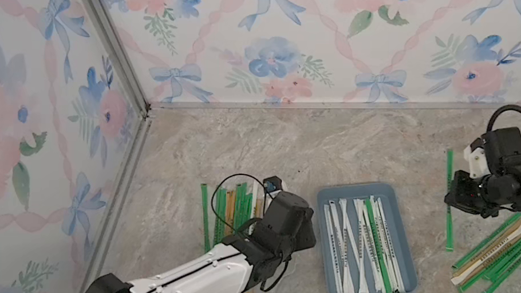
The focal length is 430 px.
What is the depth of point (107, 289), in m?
0.461
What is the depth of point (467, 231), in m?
0.988
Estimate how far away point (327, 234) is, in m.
0.978
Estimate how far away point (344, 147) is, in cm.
114.4
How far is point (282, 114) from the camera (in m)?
1.219
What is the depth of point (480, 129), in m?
1.194
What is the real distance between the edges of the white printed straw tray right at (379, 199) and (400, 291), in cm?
21.7
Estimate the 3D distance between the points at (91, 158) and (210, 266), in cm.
61.7
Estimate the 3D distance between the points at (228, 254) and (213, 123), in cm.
64.8
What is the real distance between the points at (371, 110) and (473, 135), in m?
0.291
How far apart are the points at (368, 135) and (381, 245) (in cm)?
33.8
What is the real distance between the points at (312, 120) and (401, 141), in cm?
25.3
